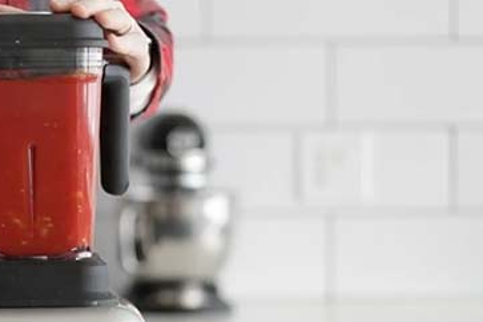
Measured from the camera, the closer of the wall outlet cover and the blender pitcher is the blender pitcher.
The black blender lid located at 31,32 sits 209 cm from the camera.
